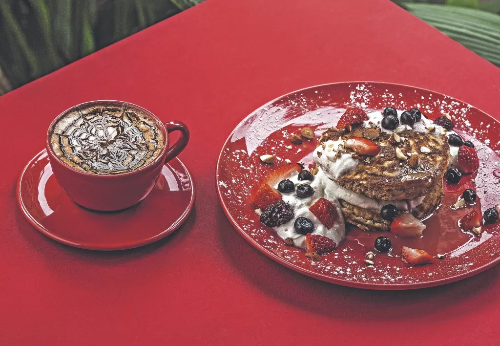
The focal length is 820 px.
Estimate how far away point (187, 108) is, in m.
0.828
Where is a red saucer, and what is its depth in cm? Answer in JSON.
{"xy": [104, 224], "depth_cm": 66.7}
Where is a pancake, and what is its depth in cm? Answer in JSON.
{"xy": [392, 167], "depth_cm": 70.2}
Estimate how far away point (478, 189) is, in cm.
73.9
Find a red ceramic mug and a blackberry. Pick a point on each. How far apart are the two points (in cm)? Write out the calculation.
Red ceramic mug: at (118, 182), depth ≈ 62.7 cm
Blackberry: at (277, 214), depth ≈ 67.9 cm
Difference across the image ≈ 12.7 cm
Depth difference = 67.9 − 62.7 = 5.2 cm
Straight-line distance = √(difference across the image² + depth difference²) = √(12.7² + 5.2²) = 13.7 cm
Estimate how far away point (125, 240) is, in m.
0.658
